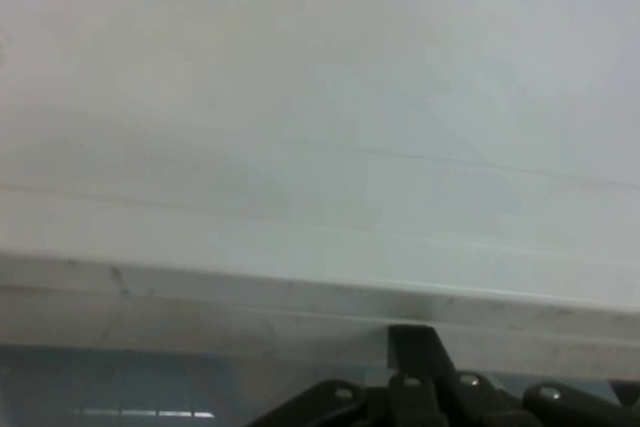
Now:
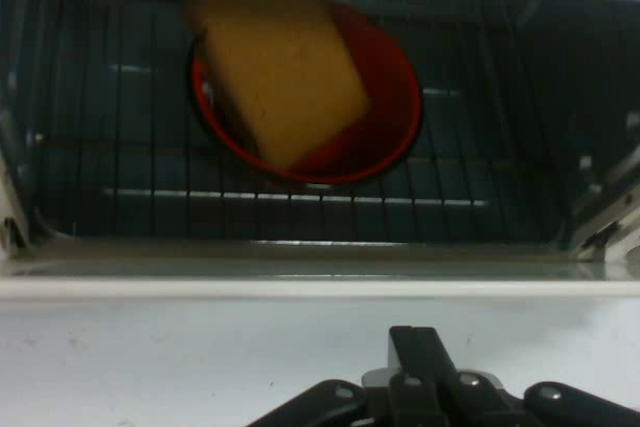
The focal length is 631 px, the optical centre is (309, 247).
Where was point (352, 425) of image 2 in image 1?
moved
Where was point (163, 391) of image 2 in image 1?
out of view
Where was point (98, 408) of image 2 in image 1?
out of view
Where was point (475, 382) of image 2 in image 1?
on the gripper
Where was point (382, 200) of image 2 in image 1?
hidden
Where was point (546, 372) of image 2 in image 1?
out of view
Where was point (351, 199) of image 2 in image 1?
hidden
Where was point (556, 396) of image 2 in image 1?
on the gripper
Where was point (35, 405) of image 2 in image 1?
out of view
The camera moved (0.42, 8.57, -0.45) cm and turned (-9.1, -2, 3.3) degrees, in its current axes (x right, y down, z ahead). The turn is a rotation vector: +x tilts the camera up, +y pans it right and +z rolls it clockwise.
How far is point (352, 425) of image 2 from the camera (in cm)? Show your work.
In image 1: it moved, so can't triangulate
Depth by eye: about 12.9 cm
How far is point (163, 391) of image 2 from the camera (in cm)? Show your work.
In image 1: out of view, so can't triangulate
Depth by eye: about 42.5 cm
